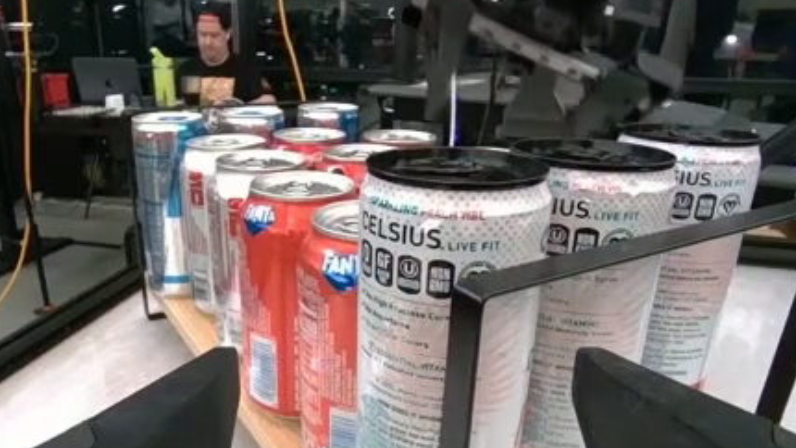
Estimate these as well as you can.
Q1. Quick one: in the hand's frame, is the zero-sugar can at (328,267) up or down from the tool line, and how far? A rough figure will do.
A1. 2 cm down

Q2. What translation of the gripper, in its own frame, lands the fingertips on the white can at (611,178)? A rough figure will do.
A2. 7 cm to the right, 2 cm up, 9 cm forward

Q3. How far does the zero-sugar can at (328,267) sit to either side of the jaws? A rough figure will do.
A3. 2 cm to the left

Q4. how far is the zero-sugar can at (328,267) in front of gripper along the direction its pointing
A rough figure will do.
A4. ~12 cm

